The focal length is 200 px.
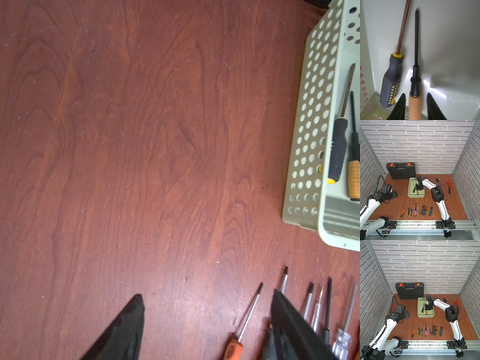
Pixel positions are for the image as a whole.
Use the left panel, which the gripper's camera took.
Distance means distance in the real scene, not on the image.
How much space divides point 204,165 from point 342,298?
10.78 inches

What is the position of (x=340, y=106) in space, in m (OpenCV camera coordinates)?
(0.252, -0.108, 0.282)

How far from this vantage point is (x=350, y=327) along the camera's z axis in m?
0.259

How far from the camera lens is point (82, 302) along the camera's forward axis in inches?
9.81

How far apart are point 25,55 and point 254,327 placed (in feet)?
1.389

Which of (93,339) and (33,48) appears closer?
(93,339)

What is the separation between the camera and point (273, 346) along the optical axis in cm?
24.2

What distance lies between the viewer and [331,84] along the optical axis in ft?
0.683

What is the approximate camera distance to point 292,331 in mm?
65

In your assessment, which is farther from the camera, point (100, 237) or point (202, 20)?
point (202, 20)

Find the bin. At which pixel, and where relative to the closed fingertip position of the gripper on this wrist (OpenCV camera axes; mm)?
(309, 125), offset (155, -119, 148)

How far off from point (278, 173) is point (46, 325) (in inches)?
12.95

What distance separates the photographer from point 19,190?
256mm

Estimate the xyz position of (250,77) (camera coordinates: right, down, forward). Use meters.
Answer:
(0.103, -0.138, 0.281)

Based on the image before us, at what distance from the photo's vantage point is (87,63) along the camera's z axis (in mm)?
272

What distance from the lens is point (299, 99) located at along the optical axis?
273 millimetres

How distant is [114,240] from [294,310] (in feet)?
0.725
